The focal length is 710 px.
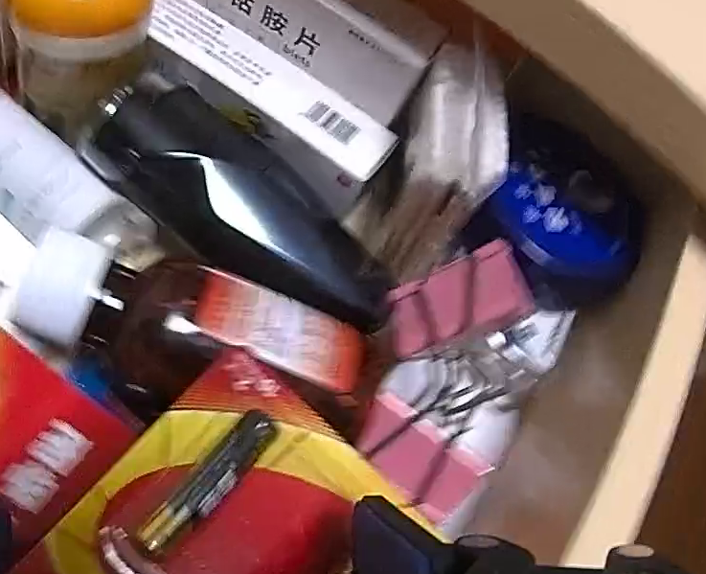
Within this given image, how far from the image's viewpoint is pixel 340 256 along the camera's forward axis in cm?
21.2

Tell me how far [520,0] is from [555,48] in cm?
1.6

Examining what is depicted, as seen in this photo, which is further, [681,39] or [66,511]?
[681,39]

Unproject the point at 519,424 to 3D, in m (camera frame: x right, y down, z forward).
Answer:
(0.054, 0.042, 0.223)

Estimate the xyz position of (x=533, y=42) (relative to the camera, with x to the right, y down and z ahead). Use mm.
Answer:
(53, -68, 190)

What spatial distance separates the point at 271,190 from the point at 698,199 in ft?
0.449

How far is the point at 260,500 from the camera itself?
15.7 cm

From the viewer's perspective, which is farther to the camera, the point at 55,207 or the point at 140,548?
the point at 55,207

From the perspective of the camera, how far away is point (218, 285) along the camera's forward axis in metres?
0.186

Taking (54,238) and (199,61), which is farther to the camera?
(199,61)

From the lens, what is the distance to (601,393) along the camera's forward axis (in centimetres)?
18.9

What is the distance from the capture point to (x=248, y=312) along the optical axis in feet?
0.608

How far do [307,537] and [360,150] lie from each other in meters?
0.125

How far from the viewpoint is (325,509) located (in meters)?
0.161

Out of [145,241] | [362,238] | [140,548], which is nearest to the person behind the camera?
[140,548]

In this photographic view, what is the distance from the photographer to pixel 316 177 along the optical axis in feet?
0.764

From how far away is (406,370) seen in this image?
0.212m

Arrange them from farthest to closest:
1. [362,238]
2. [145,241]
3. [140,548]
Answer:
[362,238]
[145,241]
[140,548]

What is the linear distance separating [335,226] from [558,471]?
0.317ft

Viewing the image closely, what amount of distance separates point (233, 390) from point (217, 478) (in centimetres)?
2.3

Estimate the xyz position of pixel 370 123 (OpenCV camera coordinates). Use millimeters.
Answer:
(7, -55, 236)

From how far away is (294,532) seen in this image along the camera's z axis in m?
0.156

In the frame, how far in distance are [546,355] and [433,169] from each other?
74 millimetres
